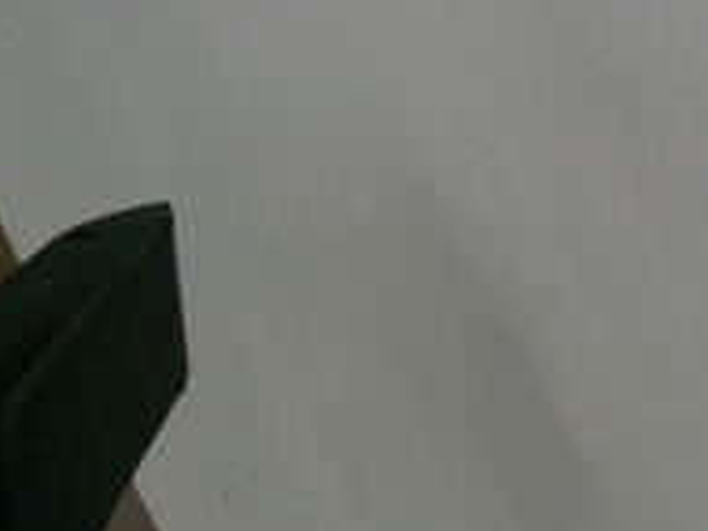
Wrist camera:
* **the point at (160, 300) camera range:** 0.095 m
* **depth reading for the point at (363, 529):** 0.205 m
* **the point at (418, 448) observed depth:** 0.205 m
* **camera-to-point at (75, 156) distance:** 0.227 m
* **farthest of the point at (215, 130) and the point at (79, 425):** the point at (215, 130)
